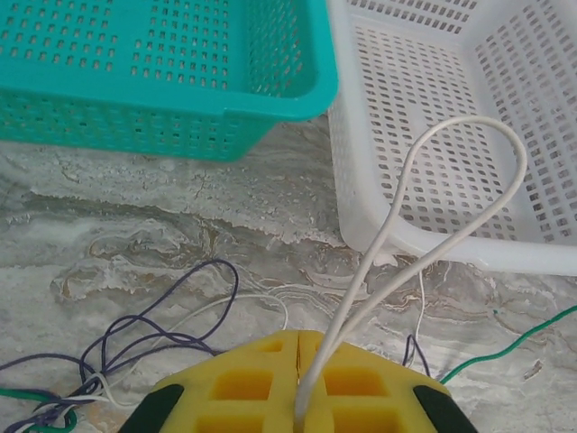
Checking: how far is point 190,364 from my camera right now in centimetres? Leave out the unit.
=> 20.9
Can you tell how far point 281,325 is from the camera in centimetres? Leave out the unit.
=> 23.4
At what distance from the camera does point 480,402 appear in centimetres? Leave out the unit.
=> 25.2
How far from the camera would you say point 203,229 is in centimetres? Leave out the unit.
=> 24.6
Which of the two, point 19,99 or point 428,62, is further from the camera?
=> point 428,62
